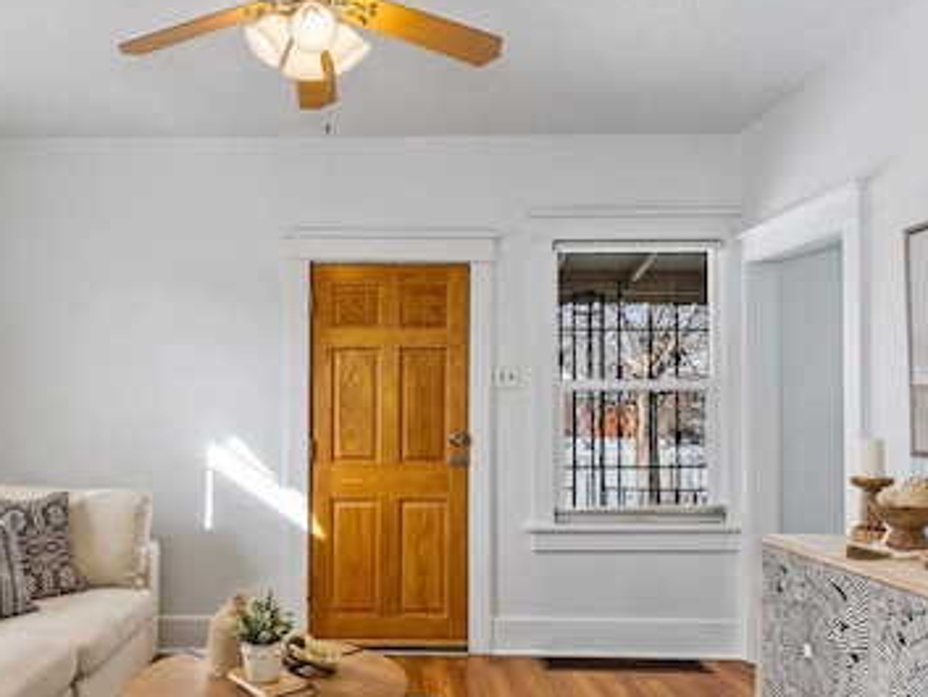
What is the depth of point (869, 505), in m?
2.682
